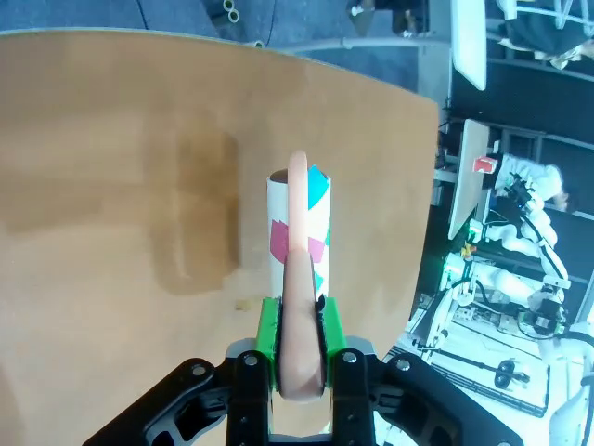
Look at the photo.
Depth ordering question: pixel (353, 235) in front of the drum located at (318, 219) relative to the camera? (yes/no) no
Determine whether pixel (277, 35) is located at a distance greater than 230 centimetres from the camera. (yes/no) no
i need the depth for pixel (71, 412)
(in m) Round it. ~0.17 metres
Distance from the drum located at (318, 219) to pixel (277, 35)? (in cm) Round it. ~137 centimetres
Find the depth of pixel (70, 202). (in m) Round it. ~0.15 metres
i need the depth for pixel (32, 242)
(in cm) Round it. ~14 centimetres
